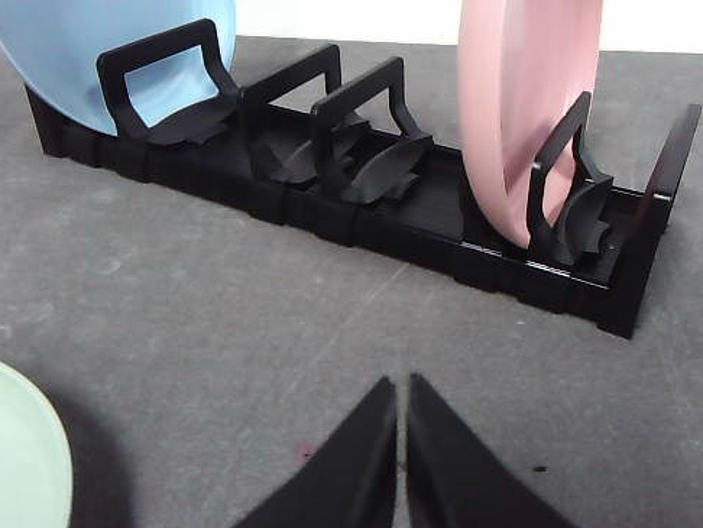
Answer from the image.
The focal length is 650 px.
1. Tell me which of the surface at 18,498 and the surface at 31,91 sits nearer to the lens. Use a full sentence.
Comparing the surface at 18,498 and the surface at 31,91, the smaller distance from the camera belongs to the surface at 18,498.
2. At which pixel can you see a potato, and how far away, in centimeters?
I can't find the potato in this picture.
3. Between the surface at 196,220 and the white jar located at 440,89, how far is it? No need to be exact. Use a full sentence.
I can't tell, because I don't see any white jar.
